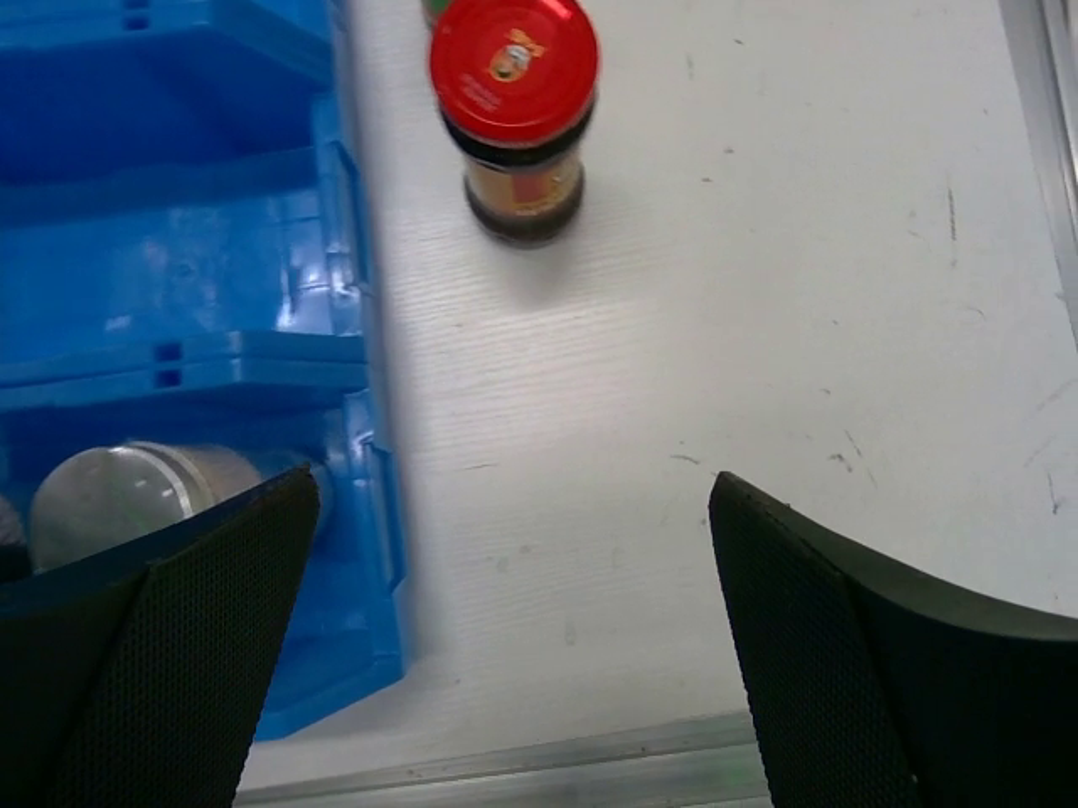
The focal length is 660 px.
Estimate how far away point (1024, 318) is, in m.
0.373
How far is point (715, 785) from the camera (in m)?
0.359
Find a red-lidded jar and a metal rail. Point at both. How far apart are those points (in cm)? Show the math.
Red-lidded jar: pixel (514, 110), depth ≈ 24.7 cm
Metal rail: pixel (674, 760), depth ≈ 36.0 cm
Offset in the image plane ≈ 31.6 cm
Depth offset = 36.0 - 24.7 = 11.3 cm
Total distance = √(offset in the image plane² + depth offset²) = √(31.6² + 11.3²) = 33.6 cm
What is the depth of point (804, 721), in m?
0.097
